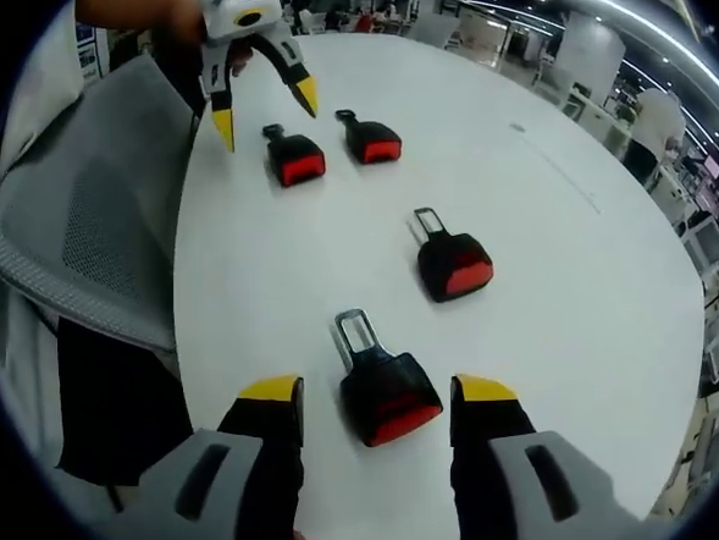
Question: Tell me which of the point at x=313, y=242 and the point at x=484, y=197 is more distant from the lens.
Answer: The point at x=484, y=197.

Question: From the camera's point of view, how much farther is the point at x=449, y=188 than the point at x=270, y=301?
Answer: Around 9.1 cm.

Question: I'd like to know how much farther the point at x=388, y=175 is than the point at x=208, y=285 from where the camera is.
Answer: Around 9.2 cm.

Question: Guess how far the point at x=358, y=318 is from the lens.
Answer: Around 17.9 cm.

